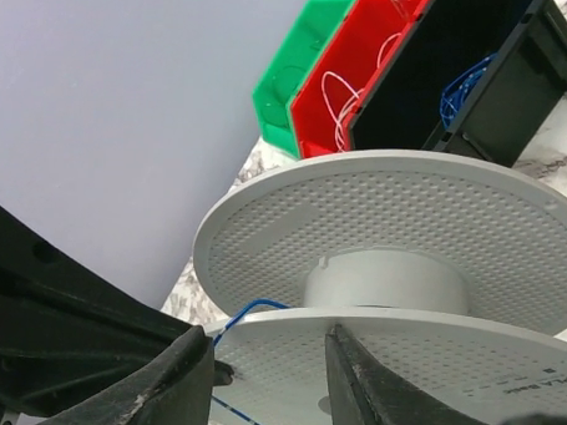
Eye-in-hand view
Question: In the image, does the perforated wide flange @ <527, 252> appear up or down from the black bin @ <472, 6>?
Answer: down

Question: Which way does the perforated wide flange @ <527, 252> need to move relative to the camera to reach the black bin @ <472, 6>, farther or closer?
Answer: farther

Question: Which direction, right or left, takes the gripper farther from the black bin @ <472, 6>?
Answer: left

